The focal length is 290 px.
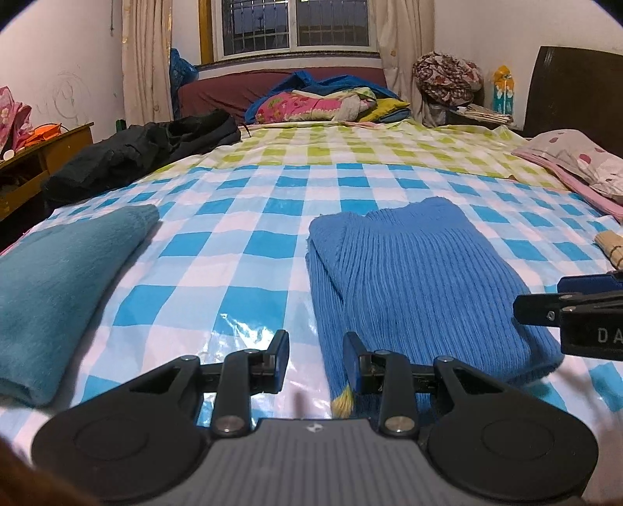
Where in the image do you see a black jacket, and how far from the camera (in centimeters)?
[144,152], 63.0 centimeters

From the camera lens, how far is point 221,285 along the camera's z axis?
0.852 feet

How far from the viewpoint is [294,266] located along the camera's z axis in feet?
0.949

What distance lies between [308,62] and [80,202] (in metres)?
1.938

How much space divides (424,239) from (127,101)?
239.9cm

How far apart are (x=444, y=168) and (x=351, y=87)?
144.6cm

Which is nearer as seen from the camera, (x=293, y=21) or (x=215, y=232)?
(x=215, y=232)

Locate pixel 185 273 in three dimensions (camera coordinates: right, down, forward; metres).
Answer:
(-0.132, 0.003, 0.279)

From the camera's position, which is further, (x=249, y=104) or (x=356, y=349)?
(x=249, y=104)

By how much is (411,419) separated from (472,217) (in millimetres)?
416

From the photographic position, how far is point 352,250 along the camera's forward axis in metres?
0.225

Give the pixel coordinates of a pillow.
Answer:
[580, 160]

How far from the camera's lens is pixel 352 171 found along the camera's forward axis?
560mm

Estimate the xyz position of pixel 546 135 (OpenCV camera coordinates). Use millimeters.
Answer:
(829, -482, 697)

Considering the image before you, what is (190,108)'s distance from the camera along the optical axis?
6.079ft

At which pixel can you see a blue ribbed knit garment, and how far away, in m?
(421, 280), 0.194 m

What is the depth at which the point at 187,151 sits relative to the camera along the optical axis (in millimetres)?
773

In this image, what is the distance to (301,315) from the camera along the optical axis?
234mm

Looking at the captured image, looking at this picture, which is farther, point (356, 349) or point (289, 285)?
point (289, 285)

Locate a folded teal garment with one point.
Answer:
(58, 280)

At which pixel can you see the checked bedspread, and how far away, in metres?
(241,249), 0.315 metres

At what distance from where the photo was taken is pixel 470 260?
0.658 ft
